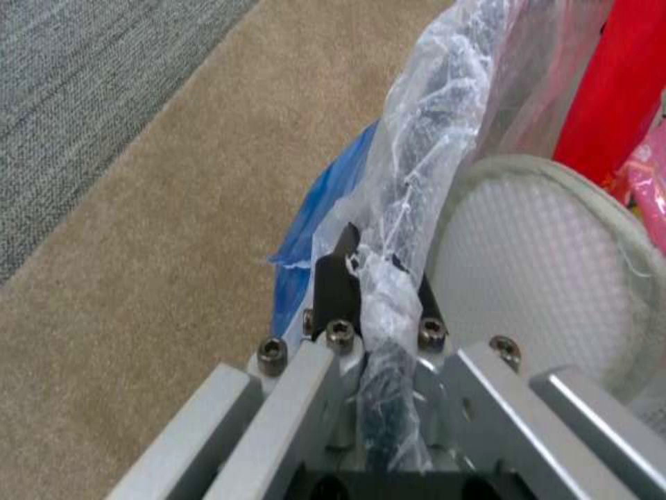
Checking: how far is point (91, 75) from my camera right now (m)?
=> 0.415 metres
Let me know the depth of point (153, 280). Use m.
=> 0.352 metres
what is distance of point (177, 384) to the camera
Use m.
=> 0.325 metres
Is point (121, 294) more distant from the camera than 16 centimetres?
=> yes
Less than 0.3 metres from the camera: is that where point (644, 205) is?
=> yes
